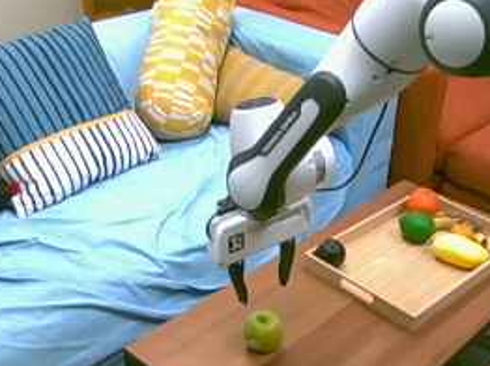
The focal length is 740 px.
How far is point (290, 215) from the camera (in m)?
1.261
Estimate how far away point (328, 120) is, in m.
0.936
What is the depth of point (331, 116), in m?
0.933
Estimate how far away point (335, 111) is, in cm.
92.9
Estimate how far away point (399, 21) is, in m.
0.852
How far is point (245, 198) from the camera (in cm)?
104.4
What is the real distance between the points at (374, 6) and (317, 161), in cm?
26.9
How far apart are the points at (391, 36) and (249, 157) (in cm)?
26.2
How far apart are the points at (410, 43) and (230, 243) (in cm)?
46.1
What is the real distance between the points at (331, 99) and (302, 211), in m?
0.368
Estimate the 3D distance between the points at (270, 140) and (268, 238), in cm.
28.0
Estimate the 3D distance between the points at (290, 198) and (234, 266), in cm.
21.4
